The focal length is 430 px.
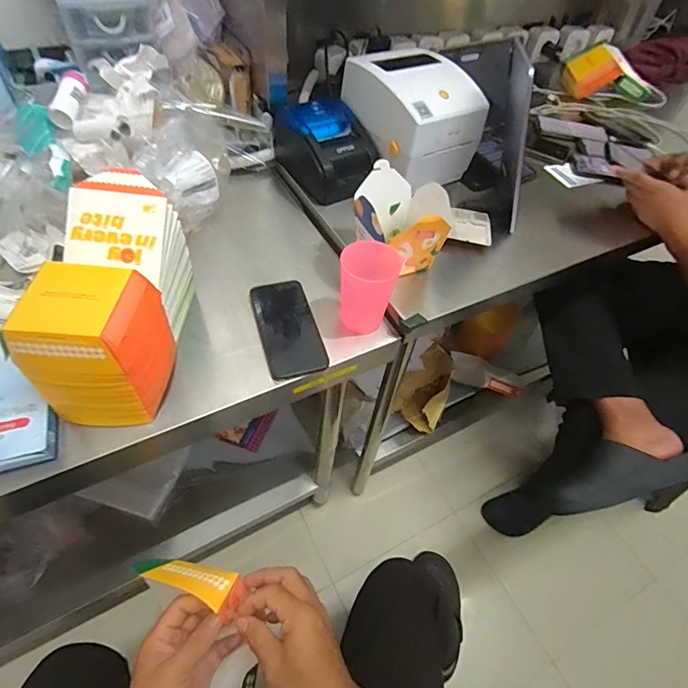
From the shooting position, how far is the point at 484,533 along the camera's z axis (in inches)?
48.79

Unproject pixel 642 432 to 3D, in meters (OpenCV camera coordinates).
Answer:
(0.541, 0.161, 0.785)

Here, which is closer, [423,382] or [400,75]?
[400,75]

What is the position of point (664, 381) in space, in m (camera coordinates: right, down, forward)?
(0.703, 0.082, 0.949)

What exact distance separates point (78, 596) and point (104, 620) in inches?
6.36

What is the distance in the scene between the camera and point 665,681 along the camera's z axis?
41.54 inches

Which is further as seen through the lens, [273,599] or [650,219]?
[650,219]

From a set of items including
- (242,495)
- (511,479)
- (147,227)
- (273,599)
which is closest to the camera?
(273,599)

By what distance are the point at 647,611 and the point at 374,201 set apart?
4.184ft

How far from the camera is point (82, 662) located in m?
0.629

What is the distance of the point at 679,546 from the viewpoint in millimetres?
1307

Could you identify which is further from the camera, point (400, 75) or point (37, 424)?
point (400, 75)

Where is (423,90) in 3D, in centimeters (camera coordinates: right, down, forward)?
(13.0, -41.6, 71.0)

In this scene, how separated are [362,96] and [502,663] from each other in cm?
126.0

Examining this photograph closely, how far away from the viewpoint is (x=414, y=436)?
1199 millimetres

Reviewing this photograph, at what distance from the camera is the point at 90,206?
48.3 centimetres

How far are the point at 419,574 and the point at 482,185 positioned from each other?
2.440 feet

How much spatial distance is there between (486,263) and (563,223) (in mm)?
235

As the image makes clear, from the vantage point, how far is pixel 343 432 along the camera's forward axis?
1.147 meters

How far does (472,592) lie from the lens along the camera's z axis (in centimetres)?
114.3

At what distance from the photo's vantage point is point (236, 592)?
476 millimetres

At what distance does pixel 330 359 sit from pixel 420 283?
0.212 m

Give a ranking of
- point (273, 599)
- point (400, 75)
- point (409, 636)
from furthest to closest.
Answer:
1. point (400, 75)
2. point (409, 636)
3. point (273, 599)
